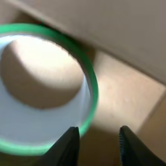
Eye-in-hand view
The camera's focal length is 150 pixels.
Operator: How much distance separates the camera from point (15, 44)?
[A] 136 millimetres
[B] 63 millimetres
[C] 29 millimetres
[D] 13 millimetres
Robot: [A] 136 millimetres
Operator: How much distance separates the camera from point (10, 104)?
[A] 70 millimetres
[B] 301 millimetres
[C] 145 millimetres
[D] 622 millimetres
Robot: [C] 145 millimetres
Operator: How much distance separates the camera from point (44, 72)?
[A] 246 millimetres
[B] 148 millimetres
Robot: [B] 148 millimetres
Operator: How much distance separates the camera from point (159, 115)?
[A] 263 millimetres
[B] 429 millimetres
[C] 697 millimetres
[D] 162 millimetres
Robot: [D] 162 millimetres
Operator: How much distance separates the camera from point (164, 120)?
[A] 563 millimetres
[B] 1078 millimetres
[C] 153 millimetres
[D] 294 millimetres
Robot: [C] 153 millimetres
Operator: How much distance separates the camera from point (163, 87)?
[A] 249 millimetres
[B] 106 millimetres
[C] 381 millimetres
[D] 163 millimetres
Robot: [D] 163 millimetres
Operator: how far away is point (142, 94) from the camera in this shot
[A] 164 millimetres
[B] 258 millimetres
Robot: [A] 164 millimetres
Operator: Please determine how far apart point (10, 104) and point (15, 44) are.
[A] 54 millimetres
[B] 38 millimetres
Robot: [A] 54 millimetres
